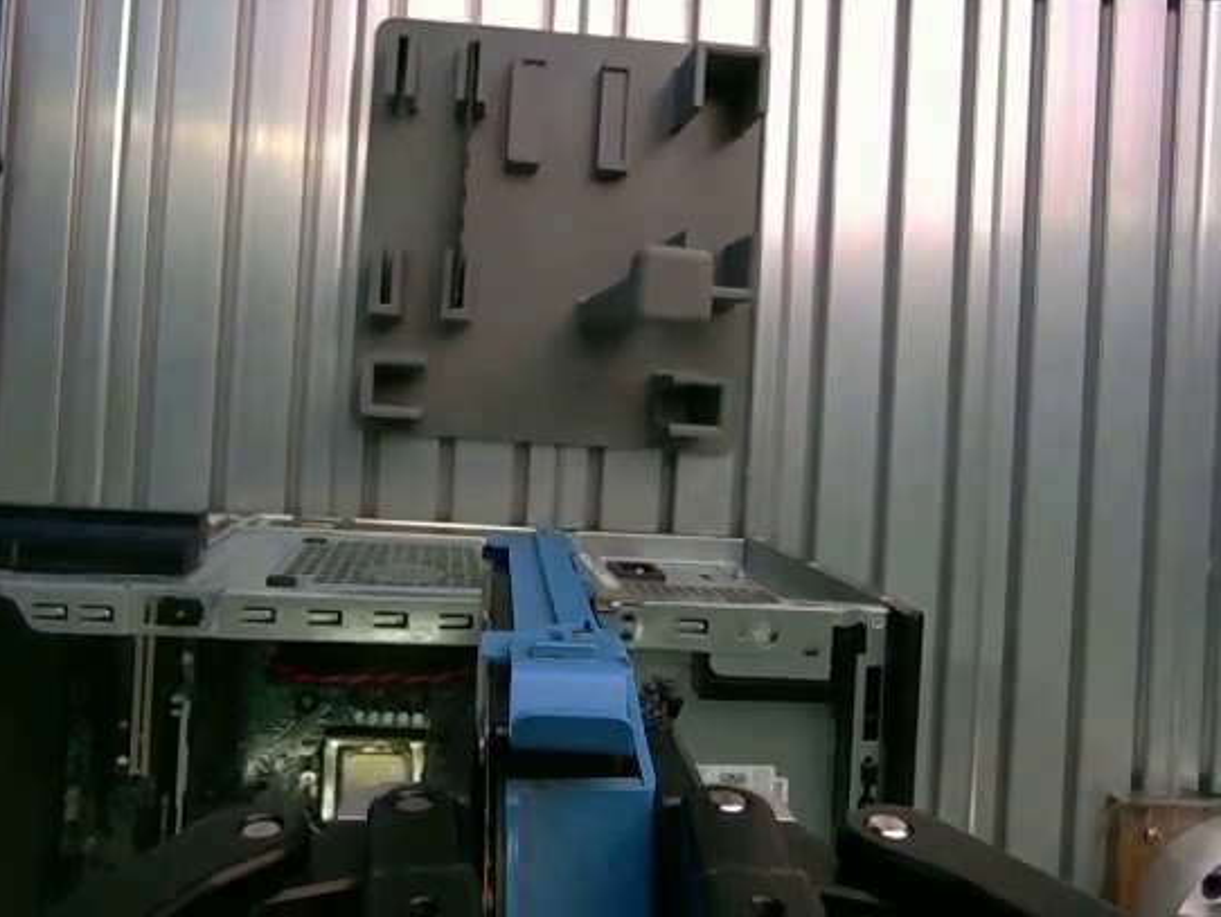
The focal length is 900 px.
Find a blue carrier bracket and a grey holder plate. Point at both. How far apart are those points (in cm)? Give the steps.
Blue carrier bracket: pixel (577, 816), depth ≈ 12.1 cm
Grey holder plate: pixel (562, 183), depth ≈ 46.8 cm
Difference in the image plane ≈ 16.7 cm
Depth difference = 46.8 - 12.1 = 34.7 cm
Straight-line distance = √(difference in the image plane² + depth difference²) = √(16.7² + 34.7²) = 38.5 cm
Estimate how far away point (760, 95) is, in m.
0.442
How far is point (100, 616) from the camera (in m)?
0.293
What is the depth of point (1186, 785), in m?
0.495
